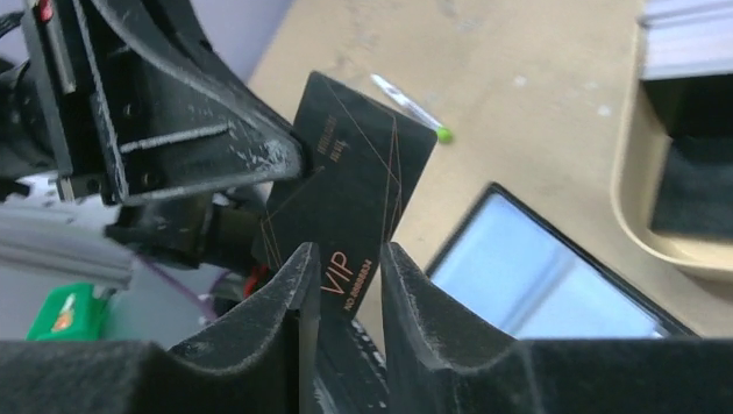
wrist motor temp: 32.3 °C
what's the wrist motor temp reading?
32.3 °C
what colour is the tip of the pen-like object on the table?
bright green
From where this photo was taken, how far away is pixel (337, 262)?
From where the picture was taken, pixel (337, 262) is about 19.5 centimeters away.
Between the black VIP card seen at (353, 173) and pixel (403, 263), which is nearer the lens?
Pixel (403, 263) and the black VIP card seen at (353, 173) differ in depth, and the closer of them is pixel (403, 263).
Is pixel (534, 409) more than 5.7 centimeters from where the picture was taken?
No
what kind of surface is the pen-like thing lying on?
a beige or tan tabletop
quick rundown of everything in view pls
A dark gripper is in front of a black card printed with VIP, with another black mechanical part touching the card from the upper left. On the table behind are a slim pen-like object, a flat pale panel with a dark border and a beige tray holding dark and pale items. The lower left is blurry, with a bright green object there.
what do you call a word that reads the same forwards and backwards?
It's called a palindrome.
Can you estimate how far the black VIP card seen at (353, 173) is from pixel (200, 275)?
Going straight from pixel (200, 275) to the black VIP card seen at (353, 173) covers 49.9 centimeters.
